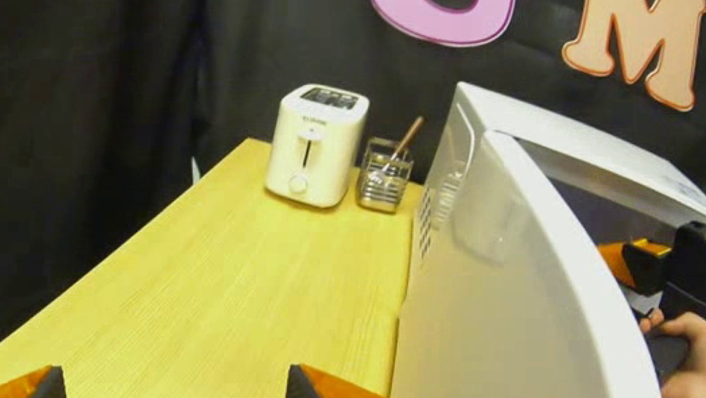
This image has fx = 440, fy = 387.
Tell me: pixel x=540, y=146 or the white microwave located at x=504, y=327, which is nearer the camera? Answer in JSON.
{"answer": "white microwave located at x=504, y=327"}

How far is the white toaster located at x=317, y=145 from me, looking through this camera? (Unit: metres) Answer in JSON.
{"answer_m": 0.606}

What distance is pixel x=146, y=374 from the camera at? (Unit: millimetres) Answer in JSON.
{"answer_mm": 291}

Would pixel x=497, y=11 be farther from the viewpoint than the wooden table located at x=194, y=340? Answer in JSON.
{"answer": true}

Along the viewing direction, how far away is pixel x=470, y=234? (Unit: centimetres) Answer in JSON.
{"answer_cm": 33.7}

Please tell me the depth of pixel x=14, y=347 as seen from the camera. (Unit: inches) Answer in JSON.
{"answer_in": 9.8}

